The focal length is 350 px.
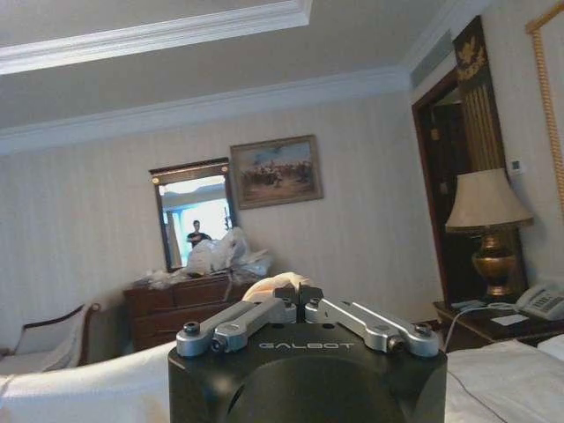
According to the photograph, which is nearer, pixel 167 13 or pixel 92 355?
pixel 167 13

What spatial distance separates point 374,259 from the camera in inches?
128.08

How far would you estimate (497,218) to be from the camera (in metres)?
1.793

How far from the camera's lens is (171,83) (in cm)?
287.0

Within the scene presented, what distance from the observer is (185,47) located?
2.363m

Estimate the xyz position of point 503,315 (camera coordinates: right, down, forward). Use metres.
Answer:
(1.111, 0.498, 1.682)

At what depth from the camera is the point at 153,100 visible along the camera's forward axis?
314.4cm

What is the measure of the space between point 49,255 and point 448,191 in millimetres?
3779

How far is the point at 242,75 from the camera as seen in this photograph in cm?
295.5

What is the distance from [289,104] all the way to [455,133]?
4.965ft

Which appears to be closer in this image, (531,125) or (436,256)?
(531,125)

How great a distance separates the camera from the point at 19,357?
9.986ft

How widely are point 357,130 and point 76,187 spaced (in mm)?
2748

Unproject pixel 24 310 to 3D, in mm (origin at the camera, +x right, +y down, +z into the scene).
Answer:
(-2418, 922, 3260)

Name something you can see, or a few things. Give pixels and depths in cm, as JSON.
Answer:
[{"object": "dark dresser", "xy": [189, 308], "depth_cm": 276.0}]

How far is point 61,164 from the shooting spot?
330.4 centimetres

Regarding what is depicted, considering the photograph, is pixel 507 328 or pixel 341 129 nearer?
pixel 507 328

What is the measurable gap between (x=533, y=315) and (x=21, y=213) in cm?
406.0
